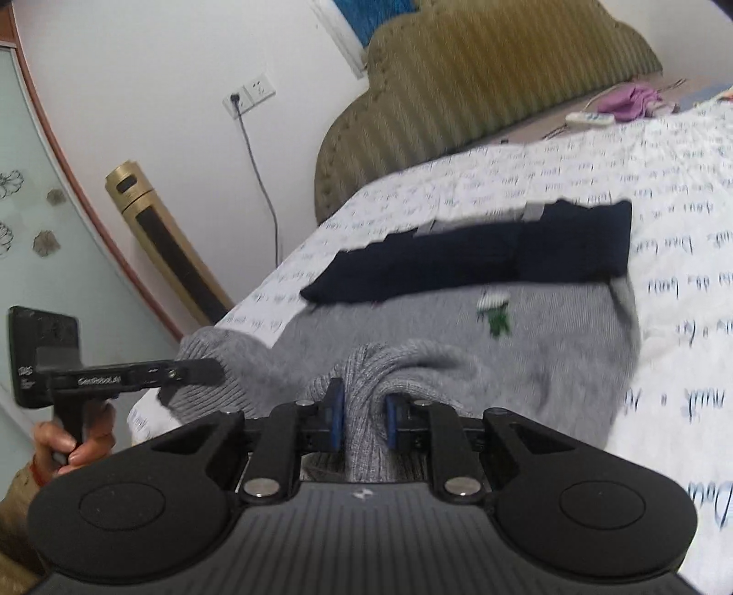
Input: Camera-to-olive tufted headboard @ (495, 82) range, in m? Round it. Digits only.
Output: 1.03
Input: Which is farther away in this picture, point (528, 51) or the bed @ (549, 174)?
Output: point (528, 51)
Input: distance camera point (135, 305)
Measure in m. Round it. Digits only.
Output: 1.13
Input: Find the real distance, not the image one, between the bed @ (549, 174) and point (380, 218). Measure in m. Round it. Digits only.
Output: 0.37
